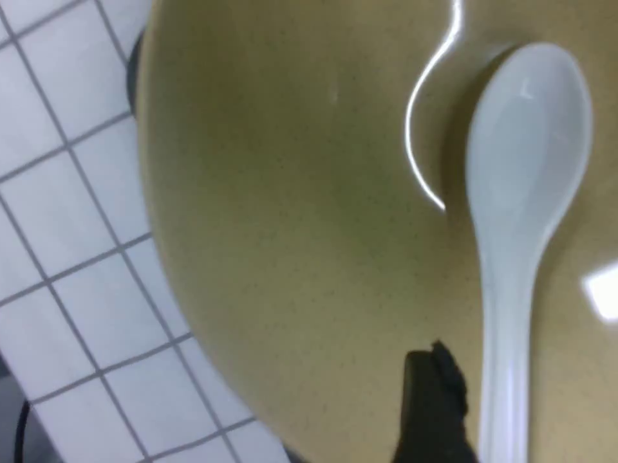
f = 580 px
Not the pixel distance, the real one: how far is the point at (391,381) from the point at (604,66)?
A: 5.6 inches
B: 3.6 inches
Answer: A: 5.6 inches
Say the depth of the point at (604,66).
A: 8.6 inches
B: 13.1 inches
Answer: A: 8.6 inches
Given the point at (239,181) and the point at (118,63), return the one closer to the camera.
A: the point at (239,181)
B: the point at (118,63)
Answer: A: the point at (239,181)
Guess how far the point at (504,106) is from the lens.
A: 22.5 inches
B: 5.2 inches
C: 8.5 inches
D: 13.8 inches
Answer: C: 8.5 inches
